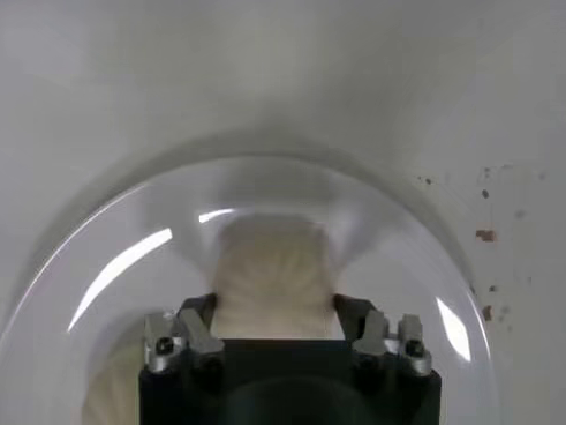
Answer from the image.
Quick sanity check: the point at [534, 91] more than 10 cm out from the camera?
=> yes
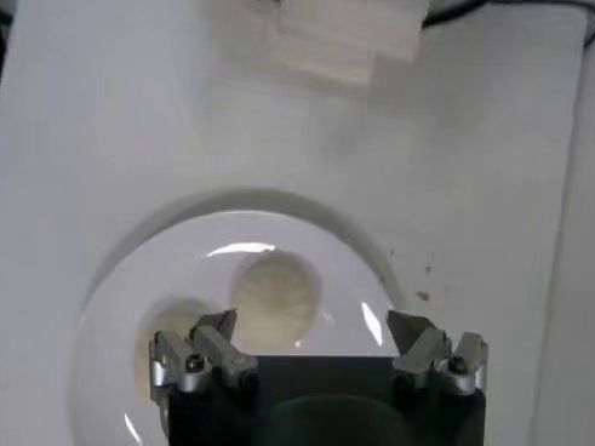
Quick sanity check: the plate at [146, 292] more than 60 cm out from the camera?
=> no
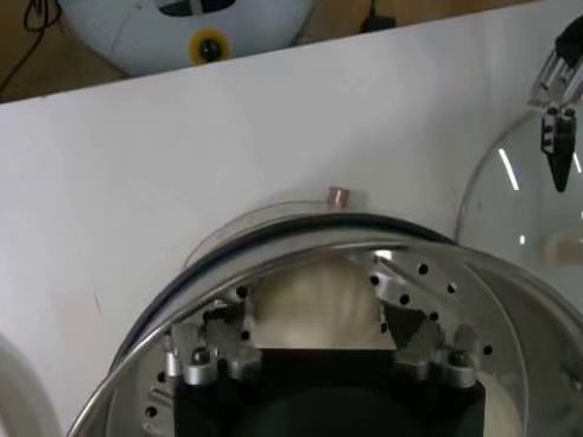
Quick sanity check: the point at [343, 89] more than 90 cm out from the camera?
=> no
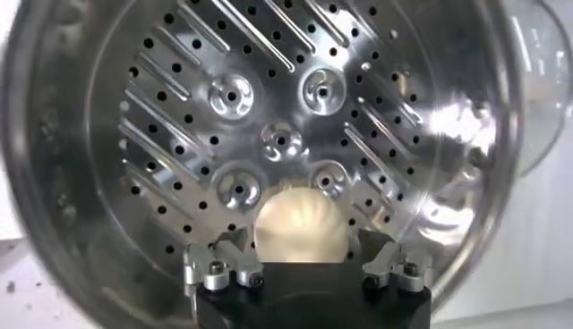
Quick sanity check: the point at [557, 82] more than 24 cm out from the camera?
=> yes
